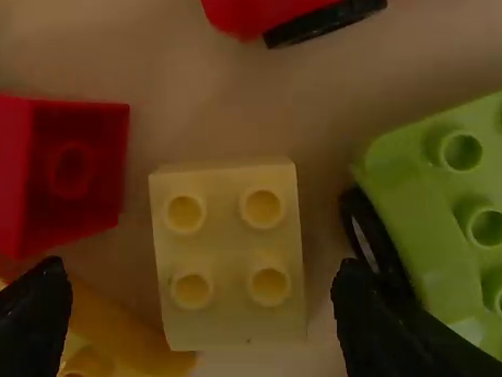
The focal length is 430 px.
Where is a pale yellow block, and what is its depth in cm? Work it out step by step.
Position in the image: (225, 218)
Edge pixels: (221, 164), (235, 345)
Size in pixels = sqrt((235 - 221)^2 + (345 - 164)^2) = 182 px
Physical size: about 4.0 cm
Distance from the camera = focal length * physical size / size in pixels = 430 * 4.0 / 182 = 9.5 cm
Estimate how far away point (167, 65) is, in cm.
11.4
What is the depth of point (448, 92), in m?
0.108
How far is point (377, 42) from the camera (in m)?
0.109
